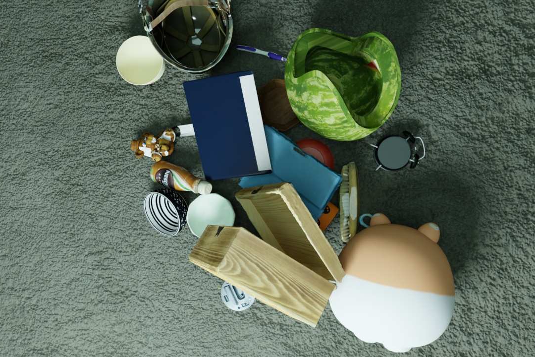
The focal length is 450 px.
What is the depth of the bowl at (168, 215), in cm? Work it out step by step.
Opposite edges: (165, 188), (165, 236)
Real size ≈ 11.9 cm
Size in the image = 236 - 188 = 48 px
Distance = focal length * real size / size in the image = 450 * 11.9 / 48 = 111.6 cm
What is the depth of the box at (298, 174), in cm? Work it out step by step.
Opposite edges: (240, 178), (321, 215)
Real size ≈ 20.5 cm
Size in the image = sqrt((321 - 240)^2 + (215 - 178)^2) = 89 px
Distance = focal length * real size / size in the image = 450 * 20.5 / 89 = 103.7 cm
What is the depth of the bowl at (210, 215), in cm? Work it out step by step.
Opposite edges: (186, 221), (232, 206)
Real size ≈ 11.9 cm
Size in the image = sqrt((232 - 186)^2 + (221 - 206)^2) = 48 px
Distance = focal length * real size / size in the image = 450 * 11.9 / 48 = 111.6 cm
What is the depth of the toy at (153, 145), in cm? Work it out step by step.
Opposite edges: (130, 146), (175, 138)
Real size ≈ 11.6 cm
Size in the image = sqrt((175 - 130)^2 + (146 - 138)^2) = 46 px
Distance = focal length * real size / size in the image = 450 * 11.6 / 46 = 113.5 cm
